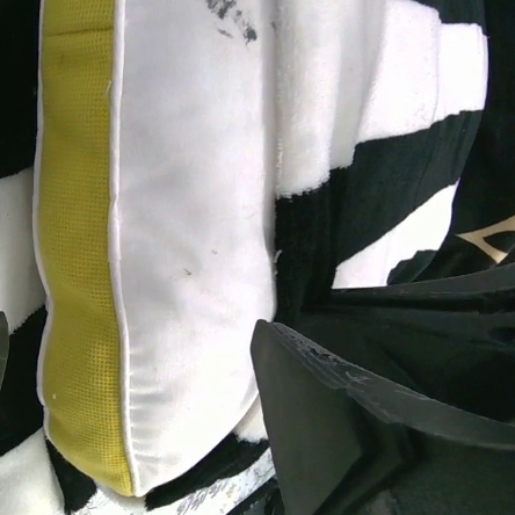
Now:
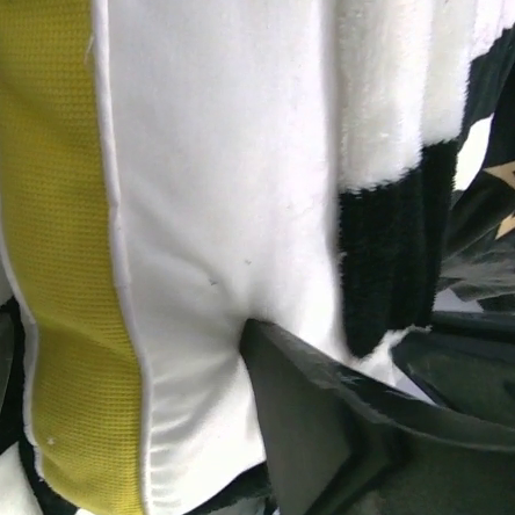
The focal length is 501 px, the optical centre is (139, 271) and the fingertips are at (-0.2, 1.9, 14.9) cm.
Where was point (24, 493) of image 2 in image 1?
[49, 471]
